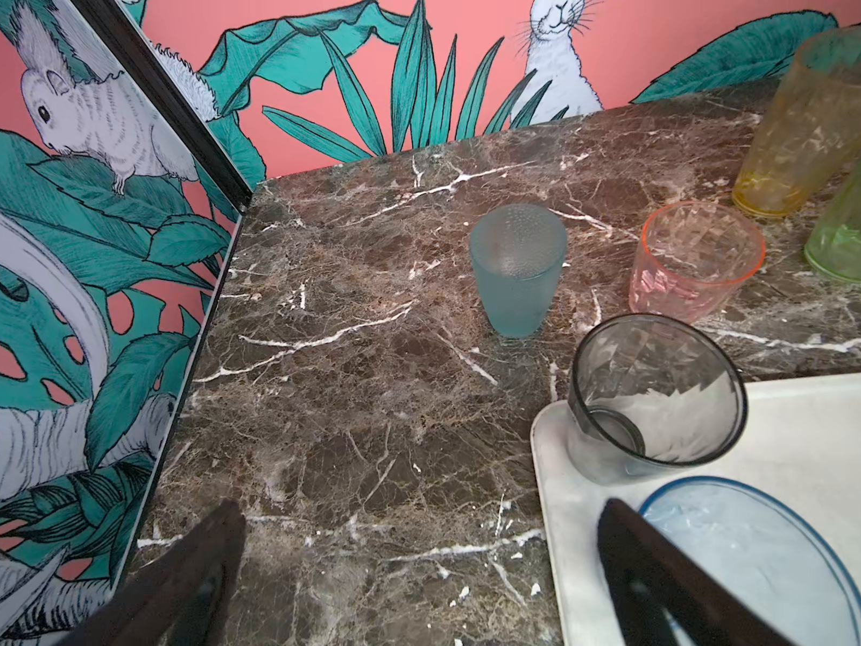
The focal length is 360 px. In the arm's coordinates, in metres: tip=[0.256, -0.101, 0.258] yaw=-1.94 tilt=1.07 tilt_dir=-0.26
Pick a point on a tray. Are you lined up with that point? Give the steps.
Tray: pixel (842, 442)
Where the gripper would land, going straight down: (471, 557)
Gap right in the image: about 0.290 m
Gap up in the image: about 0.066 m
Image right, in the arm's axes = (cos(yaw), sin(yaw)) = (cos(-1.94), sin(-1.94)) = (-0.361, -0.933)
Image up, in the arm's axes = (-sin(yaw), cos(yaw)) = (0.933, -0.361)
Move = gap right * image right + gap up * image up = 0.290 * (-0.361, -0.933) + 0.066 * (0.933, -0.361) = (-0.043, -0.294) m
New position = tip + move = (0.256, -0.101) + (-0.043, -0.294) = (0.213, -0.395) m
Length of the move = sqrt((-0.043)^2 + (-0.294)^2) = 0.297 m
Lined up (within 0.02 m)? 0.297 >= 0.02, so no
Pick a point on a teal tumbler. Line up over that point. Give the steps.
Teal tumbler: pixel (519, 238)
Where the gripper would land, going straight down: (471, 557)
Gap right in the image: about 0.065 m
Gap up in the image: about 0.208 m
Image right, in the arm's axes = (cos(yaw), sin(yaw)) = (cos(-1.94), sin(-1.94)) = (-0.361, -0.933)
Image up, in the arm's axes = (-sin(yaw), cos(yaw)) = (0.933, -0.361)
Move = gap right * image right + gap up * image up = 0.065 * (-0.361, -0.933) + 0.208 * (0.933, -0.361) = (0.171, -0.136) m
New position = tip + move = (0.256, -0.101) + (0.171, -0.136) = (0.427, -0.237) m
Length of the move = sqrt(0.171^2 + (-0.136)^2) = 0.218 m
Lined up already (within 0.02 m)? 0.218 >= 0.02, so no
